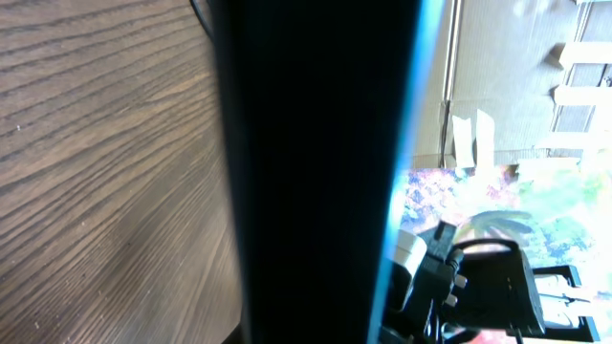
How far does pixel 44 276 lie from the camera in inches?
5.60

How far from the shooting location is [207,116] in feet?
1.048

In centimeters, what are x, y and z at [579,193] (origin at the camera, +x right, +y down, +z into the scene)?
(87.1, 6.6, 98.1)

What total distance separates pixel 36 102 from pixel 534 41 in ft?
3.294

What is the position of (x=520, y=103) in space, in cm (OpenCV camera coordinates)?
(59.9, -19.4, 86.2)

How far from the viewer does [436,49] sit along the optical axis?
2.688 ft

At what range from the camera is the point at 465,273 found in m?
0.223

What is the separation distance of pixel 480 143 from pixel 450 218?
0.288 meters

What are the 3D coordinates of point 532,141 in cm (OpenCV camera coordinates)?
(66.6, -9.1, 91.0)

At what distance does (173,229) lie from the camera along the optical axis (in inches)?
9.80

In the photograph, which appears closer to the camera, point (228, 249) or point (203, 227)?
point (203, 227)

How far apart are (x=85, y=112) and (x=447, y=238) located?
0.680ft

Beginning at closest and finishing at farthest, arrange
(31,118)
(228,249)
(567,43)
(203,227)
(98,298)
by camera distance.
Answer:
(31,118), (98,298), (203,227), (228,249), (567,43)

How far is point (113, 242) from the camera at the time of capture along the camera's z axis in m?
0.185

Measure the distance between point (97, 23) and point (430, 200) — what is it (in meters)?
1.040

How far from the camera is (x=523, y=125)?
0.890 m

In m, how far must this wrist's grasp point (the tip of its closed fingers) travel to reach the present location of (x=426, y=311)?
0.093

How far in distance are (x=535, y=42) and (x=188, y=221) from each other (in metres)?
0.939

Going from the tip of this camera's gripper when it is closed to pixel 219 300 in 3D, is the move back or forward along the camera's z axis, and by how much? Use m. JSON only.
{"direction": "back", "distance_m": 0.023}

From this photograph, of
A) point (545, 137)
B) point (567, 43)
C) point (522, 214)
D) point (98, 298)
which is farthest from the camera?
point (522, 214)

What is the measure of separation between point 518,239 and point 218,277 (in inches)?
44.92

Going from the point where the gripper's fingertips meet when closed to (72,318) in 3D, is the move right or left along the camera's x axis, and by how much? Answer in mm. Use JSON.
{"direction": "left", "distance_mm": 117}

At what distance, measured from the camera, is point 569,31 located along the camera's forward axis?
0.769m

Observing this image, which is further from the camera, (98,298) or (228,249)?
(228,249)

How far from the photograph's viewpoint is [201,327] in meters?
0.062

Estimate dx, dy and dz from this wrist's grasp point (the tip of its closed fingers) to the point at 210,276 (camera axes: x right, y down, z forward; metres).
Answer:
(-0.095, 0.071, 0.216)

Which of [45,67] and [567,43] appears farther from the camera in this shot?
[567,43]
